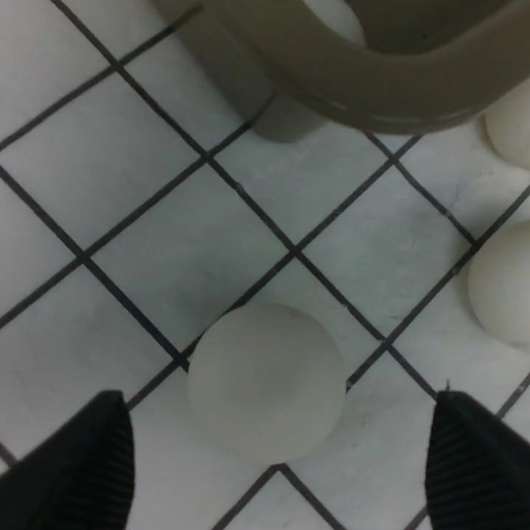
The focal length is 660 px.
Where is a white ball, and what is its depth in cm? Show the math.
Pixel: (267, 377)
Opposite edges: (214, 324), (321, 440)
Apparent size = sqrt((321 - 214)^2 + (440 - 324)^2) = 158 px
Physical size: about 3.9 cm
Depth = focal length * physical size / apparent size = 660 * 3.9 / 158 = 16.3 cm
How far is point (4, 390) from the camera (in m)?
0.173
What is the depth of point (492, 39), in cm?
12.8
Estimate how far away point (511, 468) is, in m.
0.088
